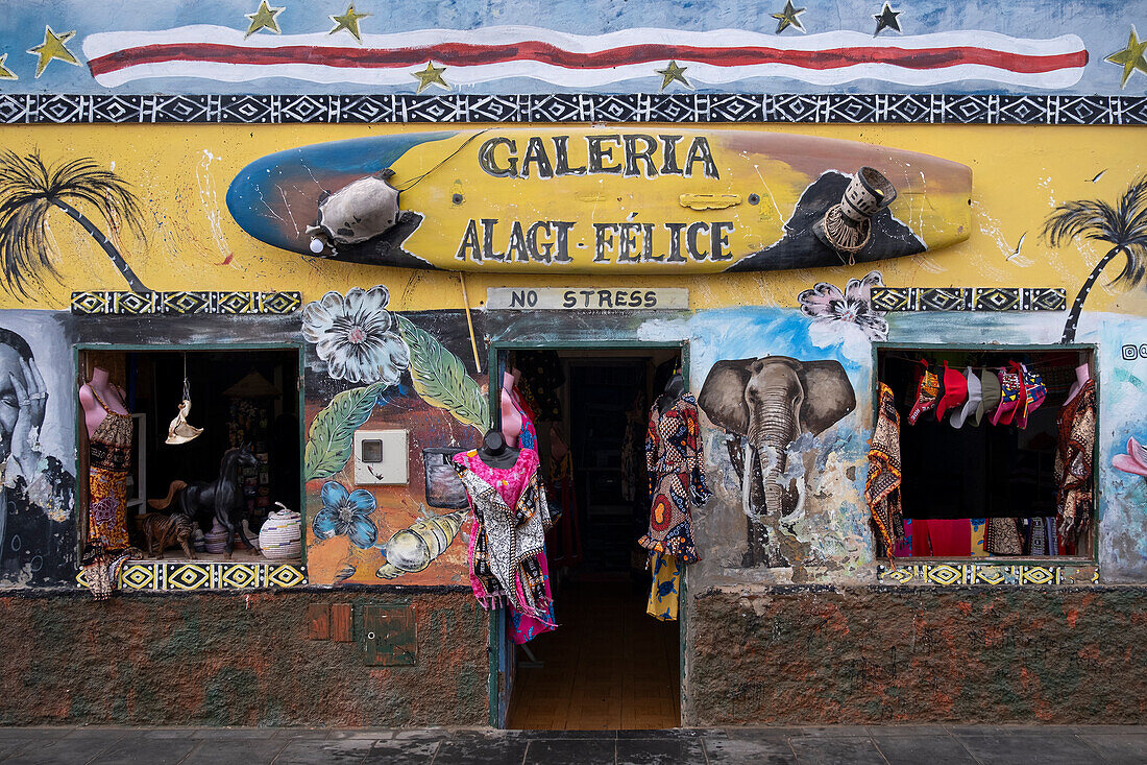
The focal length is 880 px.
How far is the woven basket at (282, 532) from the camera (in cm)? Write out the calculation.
Endpoints: (279, 501), (279, 561)
True span ≈ 36.8 cm
Apparent span = 561 - 501 = 60 px
Depth = focal length × true span / apparent span = 880 × 36.8 / 60 = 539.7 cm
